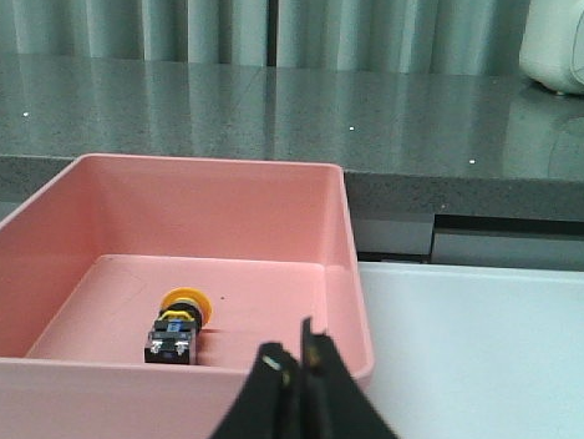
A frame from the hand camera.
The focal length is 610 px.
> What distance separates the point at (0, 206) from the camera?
595mm.
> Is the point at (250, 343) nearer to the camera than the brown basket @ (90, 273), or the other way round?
This photo doesn't show any brown basket.
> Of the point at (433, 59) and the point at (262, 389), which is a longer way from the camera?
The point at (433, 59).
